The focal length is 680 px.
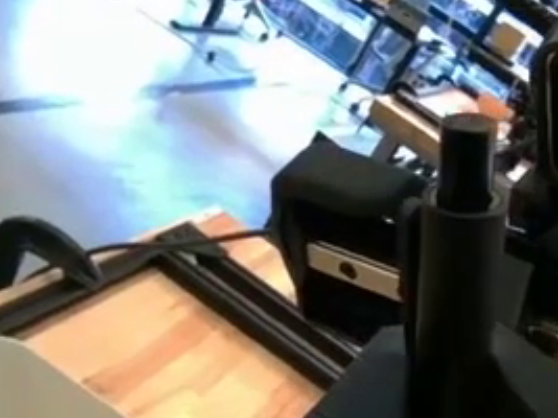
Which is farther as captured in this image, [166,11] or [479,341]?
[166,11]

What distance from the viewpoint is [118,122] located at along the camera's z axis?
3.043m

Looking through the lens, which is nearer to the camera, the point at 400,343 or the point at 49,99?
the point at 400,343

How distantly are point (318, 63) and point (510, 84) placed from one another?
5.820ft

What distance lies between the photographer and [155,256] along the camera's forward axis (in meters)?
0.719

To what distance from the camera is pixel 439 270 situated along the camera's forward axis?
8.0 centimetres

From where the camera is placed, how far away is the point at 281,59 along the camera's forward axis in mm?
4782

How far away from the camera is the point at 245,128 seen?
3.695 metres

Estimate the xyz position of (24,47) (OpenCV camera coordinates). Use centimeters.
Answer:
(-111.6, -71.9, 323.6)

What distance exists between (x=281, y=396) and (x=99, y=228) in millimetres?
1756

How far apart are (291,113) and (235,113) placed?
0.587 metres

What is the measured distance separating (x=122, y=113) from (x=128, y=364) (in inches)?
103.95

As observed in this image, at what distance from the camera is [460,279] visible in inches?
3.14

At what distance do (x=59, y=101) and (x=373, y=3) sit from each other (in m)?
2.058

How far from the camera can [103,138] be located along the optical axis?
2847 mm

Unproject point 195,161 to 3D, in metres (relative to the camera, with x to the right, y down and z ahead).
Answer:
(-0.350, -0.203, 3.057)

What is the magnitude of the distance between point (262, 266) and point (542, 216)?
657mm

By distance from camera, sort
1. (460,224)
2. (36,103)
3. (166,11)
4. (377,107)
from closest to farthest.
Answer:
(460,224) → (377,107) → (36,103) → (166,11)

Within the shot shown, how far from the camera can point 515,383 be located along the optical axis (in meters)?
0.079

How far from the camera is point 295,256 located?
0.202m

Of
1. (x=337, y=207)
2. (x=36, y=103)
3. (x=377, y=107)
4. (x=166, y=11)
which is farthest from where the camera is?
(x=166, y=11)

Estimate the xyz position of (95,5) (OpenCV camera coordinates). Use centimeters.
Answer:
(-105.5, -119.3, 421.7)
